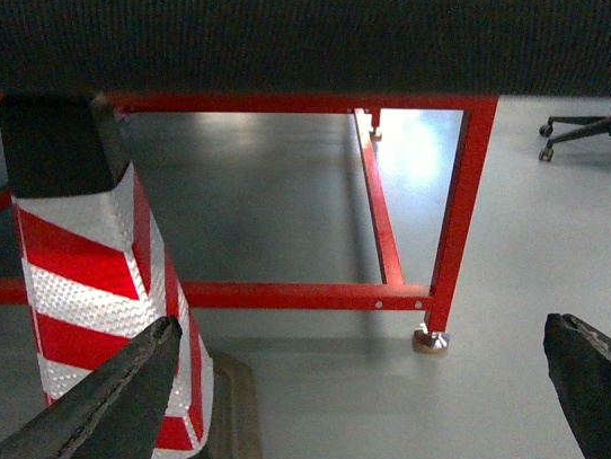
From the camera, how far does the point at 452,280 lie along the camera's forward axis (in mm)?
879

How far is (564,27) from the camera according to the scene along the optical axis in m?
0.10

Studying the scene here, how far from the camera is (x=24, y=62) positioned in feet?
0.40

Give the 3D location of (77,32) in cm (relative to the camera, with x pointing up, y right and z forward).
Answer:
(4.7, -5.4, 10.9)

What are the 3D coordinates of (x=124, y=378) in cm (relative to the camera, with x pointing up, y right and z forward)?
(-2.5, -3.1, 7.7)

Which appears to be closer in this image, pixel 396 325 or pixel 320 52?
pixel 320 52

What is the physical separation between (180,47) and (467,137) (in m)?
0.67

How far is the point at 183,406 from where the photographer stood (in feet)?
2.04

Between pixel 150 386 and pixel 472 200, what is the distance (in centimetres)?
77.5

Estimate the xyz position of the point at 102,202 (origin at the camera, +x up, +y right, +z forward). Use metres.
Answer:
(0.029, -0.218, 0.491)

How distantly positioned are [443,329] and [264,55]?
0.94 metres

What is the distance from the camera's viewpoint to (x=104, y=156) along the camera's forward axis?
48.5 cm

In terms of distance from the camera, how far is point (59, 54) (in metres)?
0.12

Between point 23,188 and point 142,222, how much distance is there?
0.14 metres

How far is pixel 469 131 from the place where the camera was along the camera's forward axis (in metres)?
0.70

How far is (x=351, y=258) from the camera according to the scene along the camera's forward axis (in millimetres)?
1255

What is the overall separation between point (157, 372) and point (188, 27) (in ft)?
0.26

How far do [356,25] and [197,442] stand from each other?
2.216 ft

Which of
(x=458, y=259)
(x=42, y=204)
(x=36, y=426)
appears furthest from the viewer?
(x=458, y=259)

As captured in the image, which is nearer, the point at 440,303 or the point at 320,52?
the point at 320,52

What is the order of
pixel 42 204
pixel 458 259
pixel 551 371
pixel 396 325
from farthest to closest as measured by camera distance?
pixel 396 325
pixel 458 259
pixel 42 204
pixel 551 371

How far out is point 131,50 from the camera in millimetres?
114
